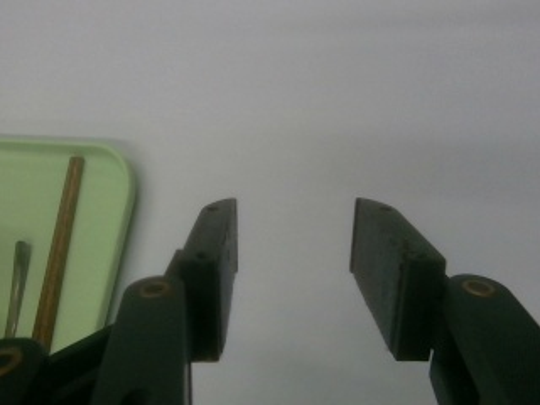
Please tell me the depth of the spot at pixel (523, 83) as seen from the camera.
That's 17.7 centimeters.
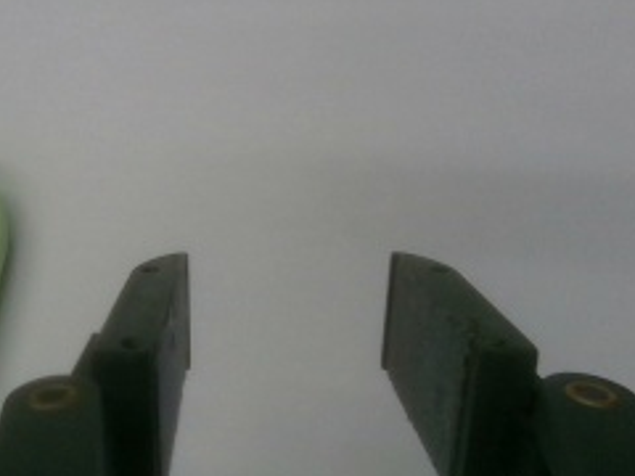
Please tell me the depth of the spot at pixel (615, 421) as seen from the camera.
That's 6.8 centimeters.
